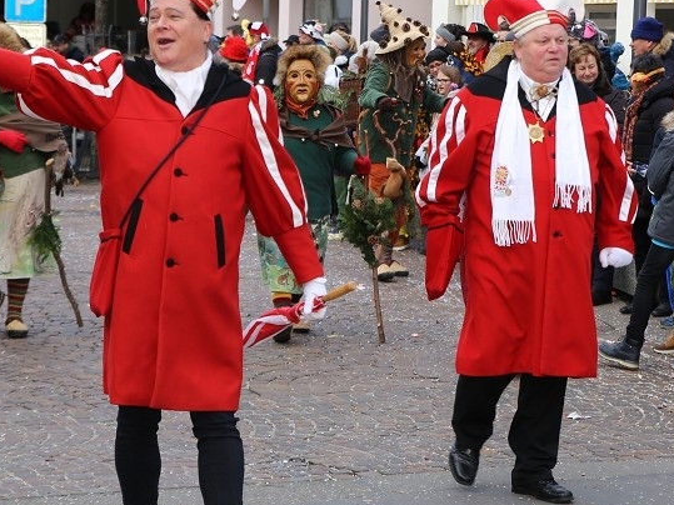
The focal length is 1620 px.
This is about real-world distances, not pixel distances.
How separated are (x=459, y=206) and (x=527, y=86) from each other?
552 millimetres

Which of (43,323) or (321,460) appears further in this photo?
(43,323)

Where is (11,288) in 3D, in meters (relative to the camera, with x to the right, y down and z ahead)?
(-2.04, 0.22, 10.22)

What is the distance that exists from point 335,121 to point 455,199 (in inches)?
163

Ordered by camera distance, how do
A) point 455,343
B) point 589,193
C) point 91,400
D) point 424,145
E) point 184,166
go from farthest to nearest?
point 424,145, point 455,343, point 91,400, point 589,193, point 184,166

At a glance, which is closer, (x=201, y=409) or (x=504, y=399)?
(x=201, y=409)

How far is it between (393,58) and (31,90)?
8.09m

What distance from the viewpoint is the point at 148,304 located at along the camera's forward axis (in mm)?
5178

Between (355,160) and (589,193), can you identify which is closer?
(589,193)

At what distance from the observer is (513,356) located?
20.9 feet

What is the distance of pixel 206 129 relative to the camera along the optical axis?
518cm

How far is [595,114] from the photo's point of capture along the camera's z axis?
6.50 meters

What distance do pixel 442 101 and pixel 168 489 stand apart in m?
7.12

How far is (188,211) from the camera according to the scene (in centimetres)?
514

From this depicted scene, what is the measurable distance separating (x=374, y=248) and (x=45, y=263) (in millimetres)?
2163

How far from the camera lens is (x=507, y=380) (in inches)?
259

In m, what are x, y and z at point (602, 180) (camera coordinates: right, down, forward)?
(1.08, -0.29, 6.57)

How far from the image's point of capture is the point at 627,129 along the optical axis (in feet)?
37.5

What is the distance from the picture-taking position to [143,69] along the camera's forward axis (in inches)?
207

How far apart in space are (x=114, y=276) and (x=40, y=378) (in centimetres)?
385

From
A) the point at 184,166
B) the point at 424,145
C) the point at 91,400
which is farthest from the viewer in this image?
the point at 424,145

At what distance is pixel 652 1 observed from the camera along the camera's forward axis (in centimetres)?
2426

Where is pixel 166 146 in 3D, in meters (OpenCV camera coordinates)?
(-0.54, -0.34, 5.15)
